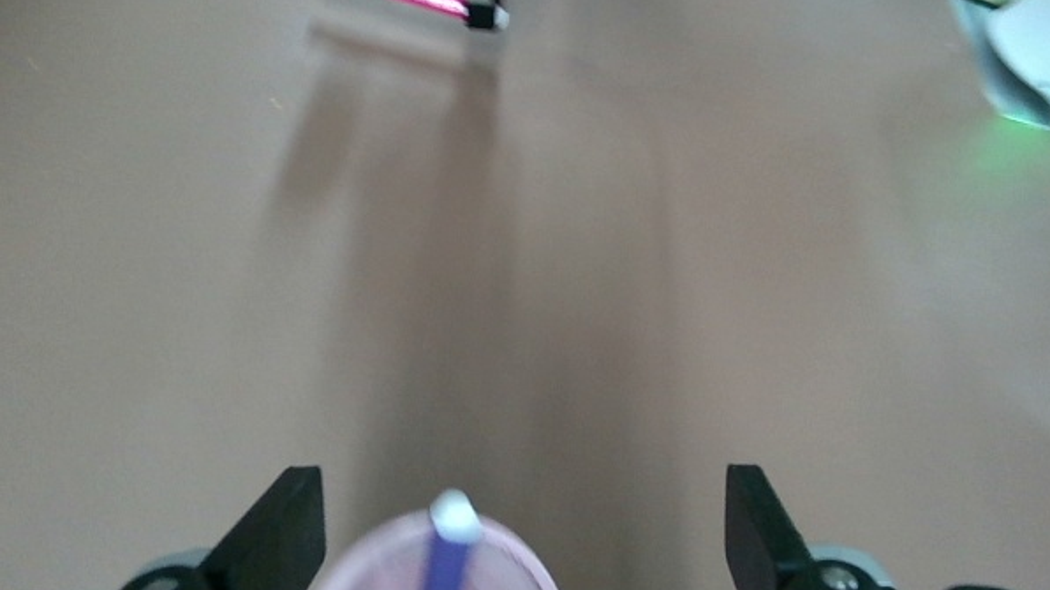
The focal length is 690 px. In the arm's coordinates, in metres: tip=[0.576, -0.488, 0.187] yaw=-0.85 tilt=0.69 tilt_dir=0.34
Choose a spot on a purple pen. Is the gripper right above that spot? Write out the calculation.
Purple pen: pixel (455, 522)
Spot straight below the gripper: (467, 529)
Error right in the image ≈ -0.004 m
Error up in the image ≈ 0.003 m
Image right, in the arm's axes = (cos(yaw), sin(yaw)) = (cos(-0.85), sin(-0.85)) = (0.660, -0.751)
Image up, in the arm's axes = (-sin(yaw), cos(yaw)) = (0.751, 0.660)
Move = error right * image right + error up * image up = -0.004 * (0.660, -0.751) + 0.003 * (0.751, 0.660) = (0.000, 0.005) m
Goal = tip + move = (0.576, -0.488) + (0.000, 0.005) = (0.576, -0.483) m
Length of the move = sqrt(0.000^2 + 0.005^2) = 0.005 m
Lined up (within 0.02 m)? 0.005 < 0.02, so yes
